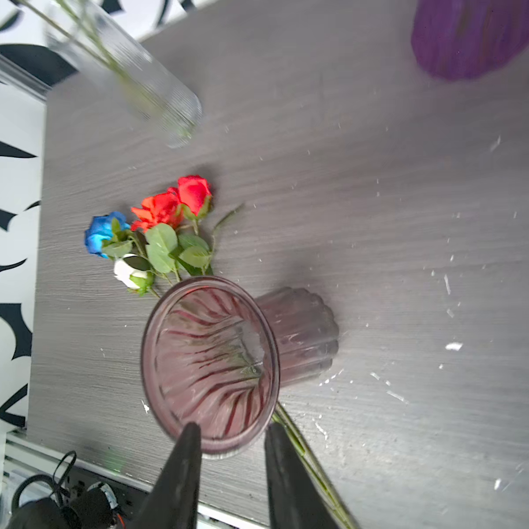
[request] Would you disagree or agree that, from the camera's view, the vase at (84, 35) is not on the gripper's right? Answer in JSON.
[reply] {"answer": "agree"}
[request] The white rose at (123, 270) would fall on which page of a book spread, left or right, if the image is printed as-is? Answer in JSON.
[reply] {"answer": "left"}
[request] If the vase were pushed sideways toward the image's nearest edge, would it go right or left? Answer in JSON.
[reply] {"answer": "left"}
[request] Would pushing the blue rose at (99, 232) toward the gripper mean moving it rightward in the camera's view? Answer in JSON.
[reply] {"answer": "yes"}
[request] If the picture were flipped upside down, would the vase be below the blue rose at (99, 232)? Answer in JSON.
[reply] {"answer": "yes"}
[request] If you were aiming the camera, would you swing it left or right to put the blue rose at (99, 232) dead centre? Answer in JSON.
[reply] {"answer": "left"}
